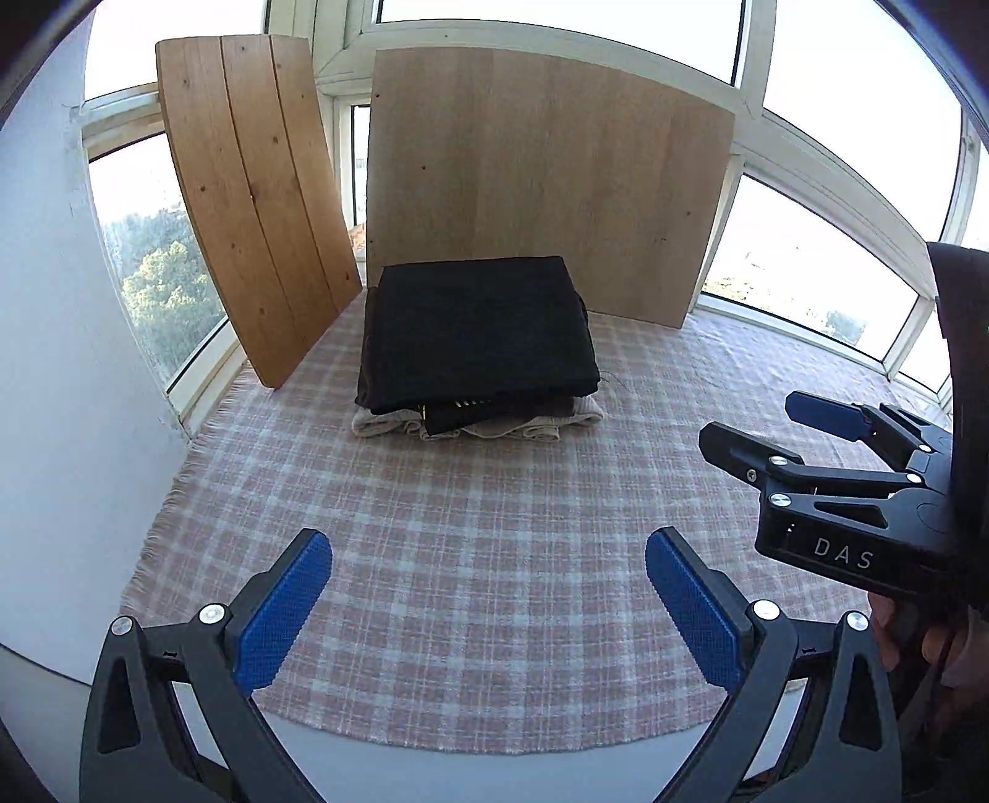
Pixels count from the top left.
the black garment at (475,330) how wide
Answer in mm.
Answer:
211 mm
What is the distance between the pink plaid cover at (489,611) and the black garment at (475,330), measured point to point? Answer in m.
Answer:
0.235 m
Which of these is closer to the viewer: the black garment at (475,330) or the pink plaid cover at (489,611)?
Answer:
The pink plaid cover
